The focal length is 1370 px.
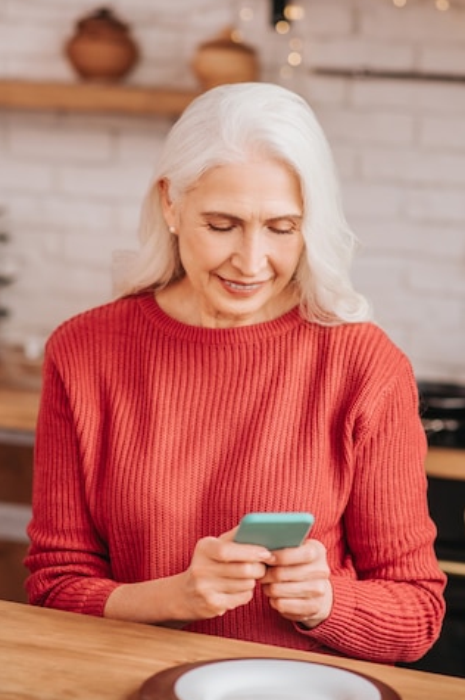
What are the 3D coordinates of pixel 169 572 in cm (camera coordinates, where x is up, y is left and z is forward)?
(-32, 9, 194)

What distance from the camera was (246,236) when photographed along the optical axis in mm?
1921

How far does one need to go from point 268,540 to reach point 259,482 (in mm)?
366

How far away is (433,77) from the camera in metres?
3.40

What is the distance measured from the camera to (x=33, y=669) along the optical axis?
1.49 metres

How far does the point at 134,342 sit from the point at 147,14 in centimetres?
174

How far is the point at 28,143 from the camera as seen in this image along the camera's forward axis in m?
3.75

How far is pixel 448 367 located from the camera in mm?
3489

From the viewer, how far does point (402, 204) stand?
3482mm

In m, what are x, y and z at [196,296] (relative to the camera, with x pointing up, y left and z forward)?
(0.08, 0.06, 2.10)

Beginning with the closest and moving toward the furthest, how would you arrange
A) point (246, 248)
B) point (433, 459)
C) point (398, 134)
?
point (246, 248)
point (433, 459)
point (398, 134)

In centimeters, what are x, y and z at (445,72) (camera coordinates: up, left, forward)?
(69, -53, 340)

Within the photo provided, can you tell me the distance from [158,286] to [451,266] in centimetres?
148

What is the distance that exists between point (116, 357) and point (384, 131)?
5.28 feet

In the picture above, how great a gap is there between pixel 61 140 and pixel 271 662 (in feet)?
8.18

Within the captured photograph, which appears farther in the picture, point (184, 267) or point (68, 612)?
point (184, 267)

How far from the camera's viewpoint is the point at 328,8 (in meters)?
3.46

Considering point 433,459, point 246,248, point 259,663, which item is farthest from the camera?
point 433,459

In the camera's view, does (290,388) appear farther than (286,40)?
No

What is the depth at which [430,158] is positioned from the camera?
345 centimetres

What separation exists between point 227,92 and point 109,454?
1.80ft

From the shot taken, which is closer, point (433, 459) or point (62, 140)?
point (433, 459)

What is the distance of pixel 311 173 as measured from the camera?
1.92 meters
